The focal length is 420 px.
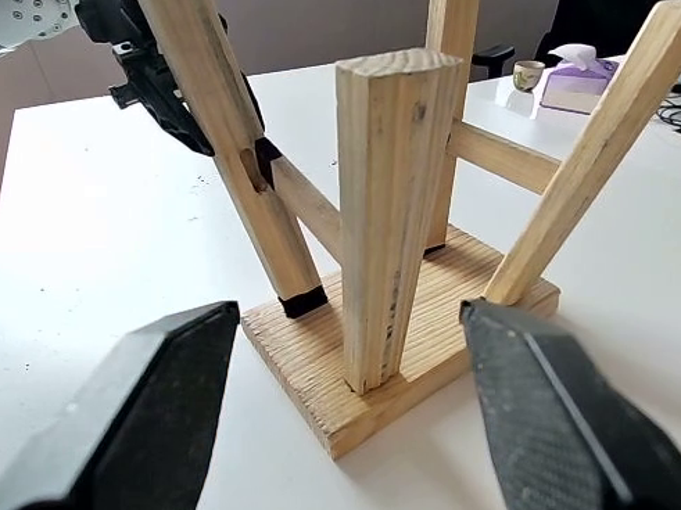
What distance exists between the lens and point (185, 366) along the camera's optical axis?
7.6cm

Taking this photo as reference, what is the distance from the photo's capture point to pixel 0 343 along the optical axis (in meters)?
0.349

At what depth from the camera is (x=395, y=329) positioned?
225 millimetres

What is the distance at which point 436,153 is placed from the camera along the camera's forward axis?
0.529 ft

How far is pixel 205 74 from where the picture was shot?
25.5cm

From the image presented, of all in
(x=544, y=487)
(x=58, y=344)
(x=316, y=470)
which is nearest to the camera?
(x=544, y=487)

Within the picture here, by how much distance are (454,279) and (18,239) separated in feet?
1.463

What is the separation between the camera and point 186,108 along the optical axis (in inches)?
10.82

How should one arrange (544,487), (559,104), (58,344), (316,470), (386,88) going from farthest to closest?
(559,104), (58,344), (316,470), (386,88), (544,487)

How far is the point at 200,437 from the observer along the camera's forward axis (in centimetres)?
8.0

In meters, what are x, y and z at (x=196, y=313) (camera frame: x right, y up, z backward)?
(-0.031, -0.013, -0.091)

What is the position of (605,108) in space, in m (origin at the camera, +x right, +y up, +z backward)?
(0.122, 0.067, -0.193)

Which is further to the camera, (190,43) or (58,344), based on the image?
(58,344)

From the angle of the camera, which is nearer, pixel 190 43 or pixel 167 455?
pixel 167 455

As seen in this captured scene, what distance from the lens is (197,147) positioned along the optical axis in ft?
0.914

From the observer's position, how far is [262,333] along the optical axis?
1.002 feet

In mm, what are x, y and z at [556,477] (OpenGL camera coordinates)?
(32, -32, -57)

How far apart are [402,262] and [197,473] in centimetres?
13.2

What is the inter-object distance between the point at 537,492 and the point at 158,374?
0.207ft

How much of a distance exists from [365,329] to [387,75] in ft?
0.401

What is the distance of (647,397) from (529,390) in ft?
0.926

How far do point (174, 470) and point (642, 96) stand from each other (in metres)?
0.222

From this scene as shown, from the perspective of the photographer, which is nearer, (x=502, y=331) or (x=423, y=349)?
(x=502, y=331)
